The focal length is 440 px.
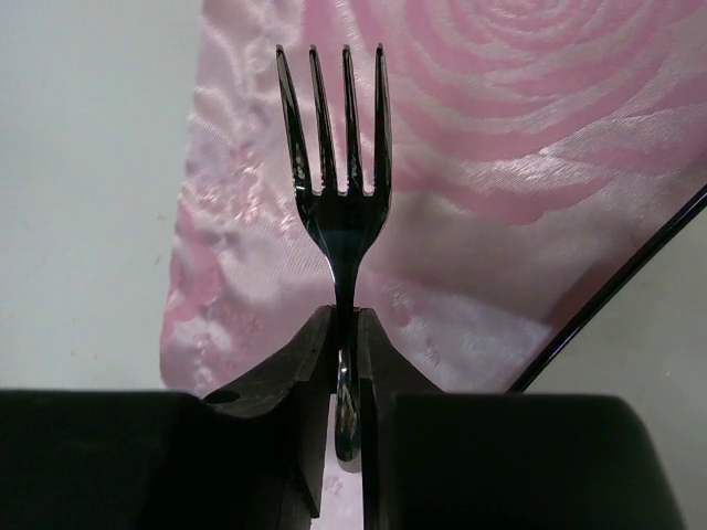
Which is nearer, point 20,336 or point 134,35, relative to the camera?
point 134,35

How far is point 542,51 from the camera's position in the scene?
12.7 cm

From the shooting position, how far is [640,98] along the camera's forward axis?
0.120 meters

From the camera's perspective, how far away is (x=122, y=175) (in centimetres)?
22.8

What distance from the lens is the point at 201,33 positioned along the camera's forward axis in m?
0.180

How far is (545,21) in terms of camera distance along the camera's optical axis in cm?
12.5

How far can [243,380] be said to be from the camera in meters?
0.086

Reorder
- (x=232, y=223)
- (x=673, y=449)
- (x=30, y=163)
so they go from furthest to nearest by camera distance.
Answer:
1. (x=30, y=163)
2. (x=232, y=223)
3. (x=673, y=449)

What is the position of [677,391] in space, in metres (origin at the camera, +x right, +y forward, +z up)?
(0.103, 0.140, -0.042)

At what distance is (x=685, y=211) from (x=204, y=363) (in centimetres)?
22.3

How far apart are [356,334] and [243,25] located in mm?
129

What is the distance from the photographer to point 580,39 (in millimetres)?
122

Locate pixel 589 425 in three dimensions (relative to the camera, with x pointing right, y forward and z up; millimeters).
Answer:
(17, 32, -12)

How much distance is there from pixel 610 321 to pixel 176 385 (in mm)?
226

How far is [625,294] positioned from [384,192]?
0.277 feet

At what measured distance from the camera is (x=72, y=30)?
212 mm

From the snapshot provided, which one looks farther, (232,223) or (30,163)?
(30,163)

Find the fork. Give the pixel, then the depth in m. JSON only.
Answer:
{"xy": [345, 221], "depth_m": 0.121}
